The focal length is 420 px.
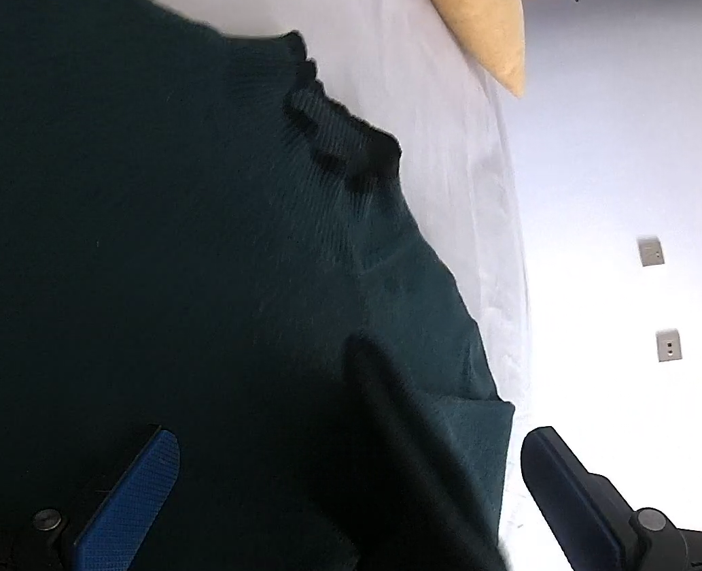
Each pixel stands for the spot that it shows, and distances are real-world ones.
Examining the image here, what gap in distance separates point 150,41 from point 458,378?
336mm

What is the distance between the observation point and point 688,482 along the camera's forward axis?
1.16 metres

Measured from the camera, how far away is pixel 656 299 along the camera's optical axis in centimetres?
145.3

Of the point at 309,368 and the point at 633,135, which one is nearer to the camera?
the point at 309,368

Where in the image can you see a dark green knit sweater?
[105, 225]

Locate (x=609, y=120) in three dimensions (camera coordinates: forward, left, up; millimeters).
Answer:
(1794, -1279, 849)

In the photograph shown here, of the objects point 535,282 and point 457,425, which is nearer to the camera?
point 457,425

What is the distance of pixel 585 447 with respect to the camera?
143.1 cm

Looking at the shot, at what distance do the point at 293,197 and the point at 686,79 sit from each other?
2.51 m

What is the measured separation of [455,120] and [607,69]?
6.722 ft

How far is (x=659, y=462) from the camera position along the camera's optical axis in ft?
4.09

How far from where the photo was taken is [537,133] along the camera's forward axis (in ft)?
6.53

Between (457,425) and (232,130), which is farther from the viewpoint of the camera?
(457,425)

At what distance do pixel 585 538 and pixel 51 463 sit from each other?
144 millimetres

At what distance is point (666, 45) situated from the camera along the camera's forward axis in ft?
5.55

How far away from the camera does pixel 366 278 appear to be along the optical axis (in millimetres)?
259

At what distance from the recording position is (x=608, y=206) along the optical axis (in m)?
1.68

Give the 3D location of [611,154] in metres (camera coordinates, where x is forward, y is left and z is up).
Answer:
(1.745, -1.229, 0.650)
